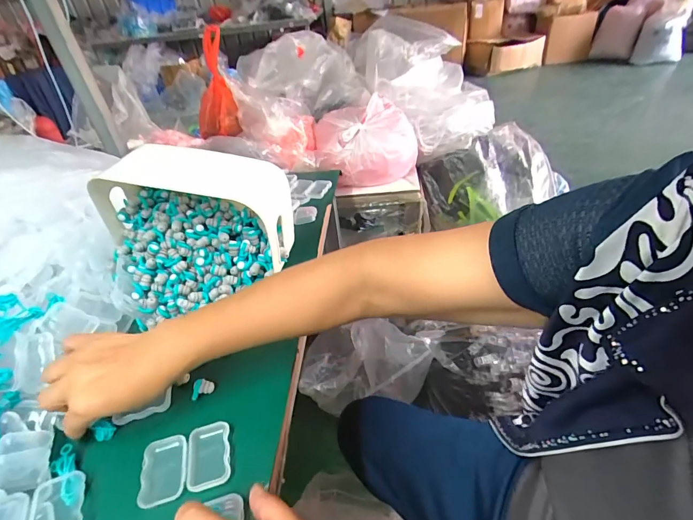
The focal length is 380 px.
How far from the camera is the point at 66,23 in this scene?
2.303ft

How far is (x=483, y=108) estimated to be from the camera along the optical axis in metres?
0.97

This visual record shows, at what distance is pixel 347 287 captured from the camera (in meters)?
0.35

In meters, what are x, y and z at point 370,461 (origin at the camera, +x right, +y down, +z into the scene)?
(0.035, 0.304, 0.573)

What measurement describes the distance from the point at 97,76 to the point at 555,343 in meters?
0.99

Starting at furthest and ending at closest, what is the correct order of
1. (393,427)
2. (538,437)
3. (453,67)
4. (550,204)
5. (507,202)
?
1. (453,67)
2. (507,202)
3. (393,427)
4. (538,437)
5. (550,204)

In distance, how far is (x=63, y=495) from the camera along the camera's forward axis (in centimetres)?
32.6

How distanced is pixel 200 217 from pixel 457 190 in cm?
62.6

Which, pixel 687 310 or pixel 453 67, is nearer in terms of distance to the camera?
pixel 687 310

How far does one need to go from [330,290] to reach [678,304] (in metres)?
0.24

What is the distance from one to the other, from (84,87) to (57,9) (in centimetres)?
12.8

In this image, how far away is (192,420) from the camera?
38.9 cm

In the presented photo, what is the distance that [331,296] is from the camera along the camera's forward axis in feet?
1.14

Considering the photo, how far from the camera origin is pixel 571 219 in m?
0.25

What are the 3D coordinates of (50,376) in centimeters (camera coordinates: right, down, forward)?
(-27.1, 10.7, 34.7)

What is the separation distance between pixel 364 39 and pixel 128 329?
2.917ft

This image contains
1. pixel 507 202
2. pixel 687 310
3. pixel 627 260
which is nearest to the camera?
pixel 687 310

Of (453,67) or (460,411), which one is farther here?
(453,67)

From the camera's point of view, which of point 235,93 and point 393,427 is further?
point 235,93

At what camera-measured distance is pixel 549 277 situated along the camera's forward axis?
26.4cm

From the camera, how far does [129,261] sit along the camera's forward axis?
1.671 feet

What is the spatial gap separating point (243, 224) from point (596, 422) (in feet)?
1.45

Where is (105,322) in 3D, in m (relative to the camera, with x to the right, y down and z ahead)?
(-0.295, 0.076, 0.465)
